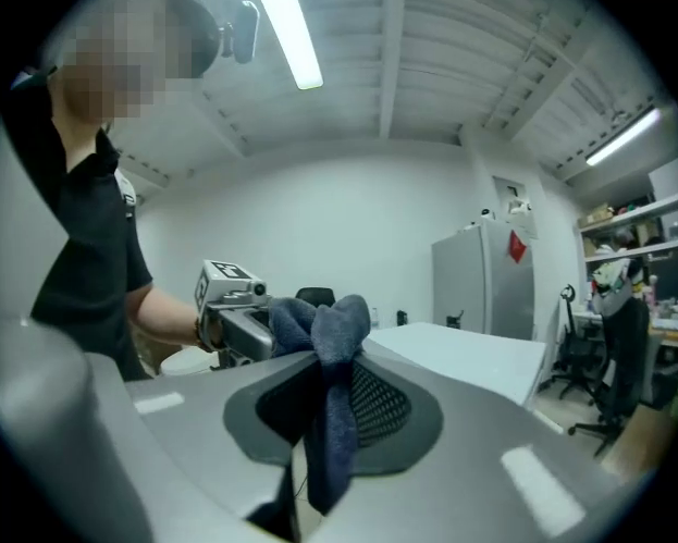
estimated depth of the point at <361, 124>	1.42 m
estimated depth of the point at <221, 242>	1.56 m
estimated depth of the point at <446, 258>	1.02 m
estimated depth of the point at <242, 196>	1.58 m
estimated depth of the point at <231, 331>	0.15 m
